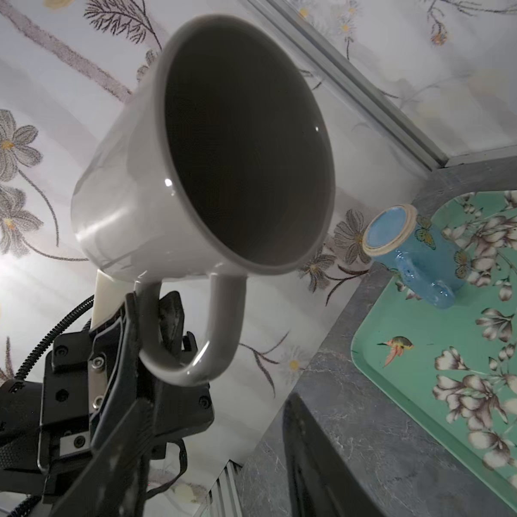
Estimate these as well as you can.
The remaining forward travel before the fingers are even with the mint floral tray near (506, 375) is 152mm.
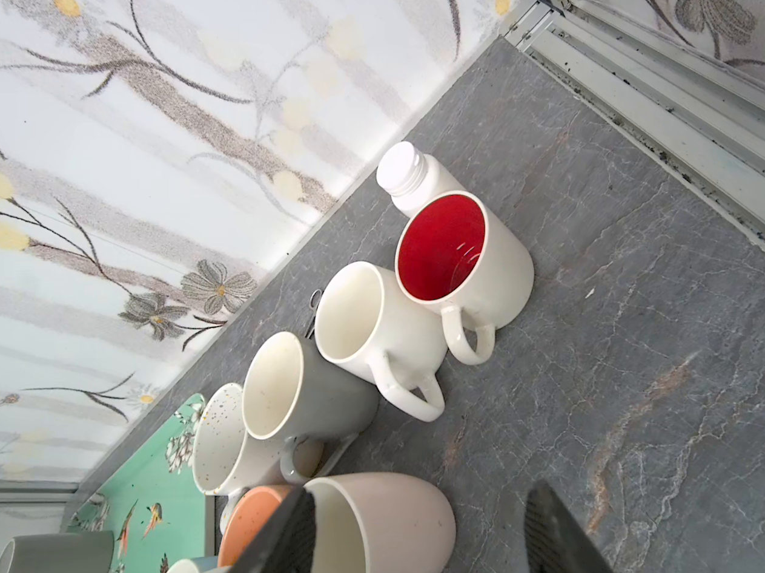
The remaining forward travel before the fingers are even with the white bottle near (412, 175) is 255mm.
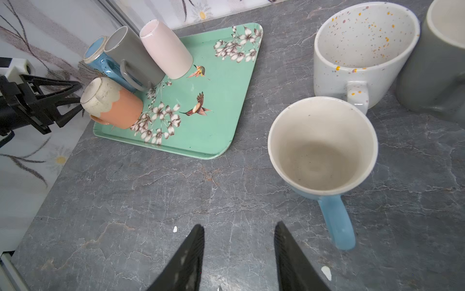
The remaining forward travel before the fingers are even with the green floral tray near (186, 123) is 264mm.
